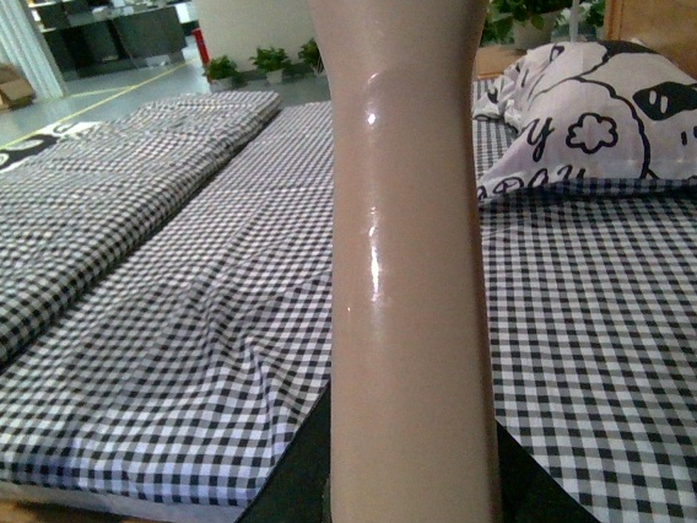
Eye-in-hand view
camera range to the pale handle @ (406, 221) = 76 millimetres.
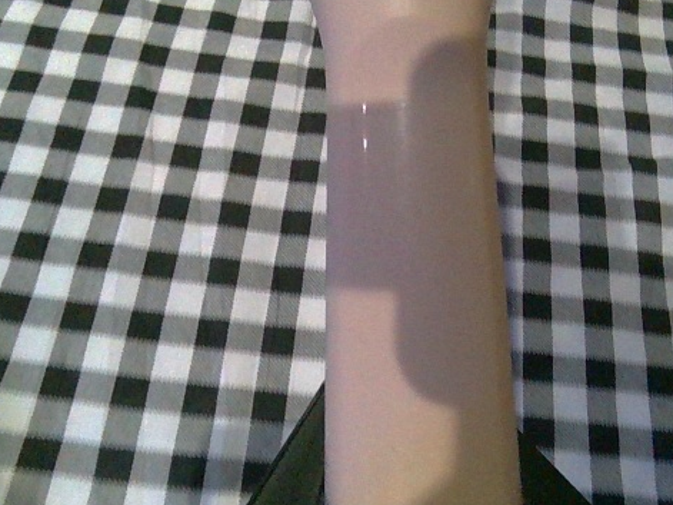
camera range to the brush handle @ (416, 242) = 74 millimetres.
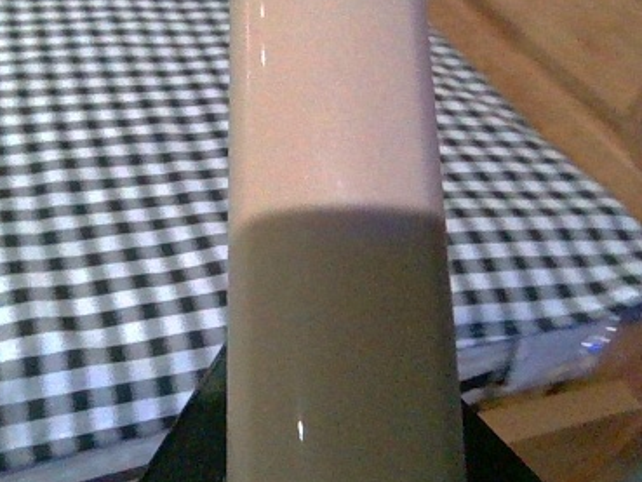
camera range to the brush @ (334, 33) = 78 millimetres.
